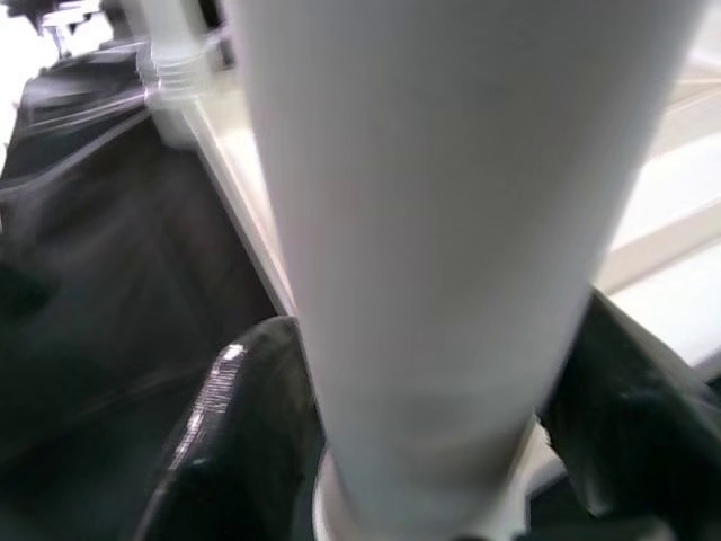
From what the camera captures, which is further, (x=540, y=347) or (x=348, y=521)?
(x=348, y=521)

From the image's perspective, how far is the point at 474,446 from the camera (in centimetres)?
6.5

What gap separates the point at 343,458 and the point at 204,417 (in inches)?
0.90

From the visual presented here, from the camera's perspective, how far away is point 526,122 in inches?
1.76

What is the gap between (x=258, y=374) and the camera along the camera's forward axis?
0.223 ft

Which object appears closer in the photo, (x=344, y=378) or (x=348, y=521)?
(x=344, y=378)

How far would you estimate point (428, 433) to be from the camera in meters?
0.061

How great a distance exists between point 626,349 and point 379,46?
0.167ft

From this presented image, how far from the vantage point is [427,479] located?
0.068 meters

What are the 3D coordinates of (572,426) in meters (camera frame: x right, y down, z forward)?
(0.030, 0.023, 0.064)

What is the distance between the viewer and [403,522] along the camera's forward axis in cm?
7.8

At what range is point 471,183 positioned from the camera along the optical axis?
47 mm

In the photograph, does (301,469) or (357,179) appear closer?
(357,179)

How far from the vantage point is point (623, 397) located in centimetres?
5.9

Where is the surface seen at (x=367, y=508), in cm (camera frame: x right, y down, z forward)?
(0.1, 4.2, 7.8)

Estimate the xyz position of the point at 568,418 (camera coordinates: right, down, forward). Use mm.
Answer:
(29, 22, 64)

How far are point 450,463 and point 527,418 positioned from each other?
0.044ft

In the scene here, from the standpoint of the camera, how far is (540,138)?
0.151ft
